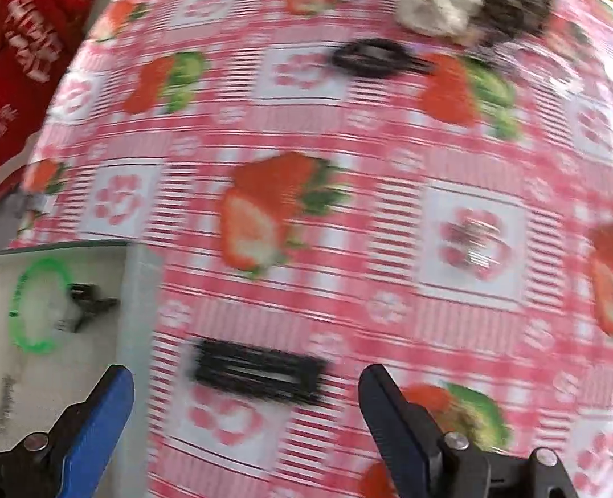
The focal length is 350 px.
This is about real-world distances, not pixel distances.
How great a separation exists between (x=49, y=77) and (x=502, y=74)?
98.3cm

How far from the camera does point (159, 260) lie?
0.697 ft

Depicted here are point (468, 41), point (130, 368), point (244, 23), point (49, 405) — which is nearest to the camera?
point (130, 368)

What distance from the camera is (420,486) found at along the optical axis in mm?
62

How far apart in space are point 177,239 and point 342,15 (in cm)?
24.6

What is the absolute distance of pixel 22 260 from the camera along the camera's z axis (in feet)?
0.73

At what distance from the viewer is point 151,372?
198 mm

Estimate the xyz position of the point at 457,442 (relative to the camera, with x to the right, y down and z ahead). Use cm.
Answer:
(3.9, 4.5, 7.1)

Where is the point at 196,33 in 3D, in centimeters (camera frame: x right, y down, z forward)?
(-10.0, -22.1, 29.5)

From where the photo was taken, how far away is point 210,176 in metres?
0.23

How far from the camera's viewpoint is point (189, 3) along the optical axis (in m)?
0.32

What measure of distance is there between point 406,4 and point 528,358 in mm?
277

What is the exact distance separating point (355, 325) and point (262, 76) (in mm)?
202

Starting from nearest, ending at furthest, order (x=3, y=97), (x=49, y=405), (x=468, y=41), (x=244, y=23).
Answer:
(x=49, y=405) → (x=468, y=41) → (x=244, y=23) → (x=3, y=97)

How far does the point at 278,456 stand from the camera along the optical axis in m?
0.17

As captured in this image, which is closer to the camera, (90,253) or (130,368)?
(130,368)

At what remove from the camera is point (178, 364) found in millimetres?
198

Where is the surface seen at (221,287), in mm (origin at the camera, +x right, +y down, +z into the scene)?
(-52, 23, 209)

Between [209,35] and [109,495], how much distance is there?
0.40 m

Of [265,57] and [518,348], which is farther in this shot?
[265,57]

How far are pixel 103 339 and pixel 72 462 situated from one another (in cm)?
17.3

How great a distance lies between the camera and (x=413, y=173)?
0.21m

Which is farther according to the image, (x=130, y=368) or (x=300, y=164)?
(x=300, y=164)
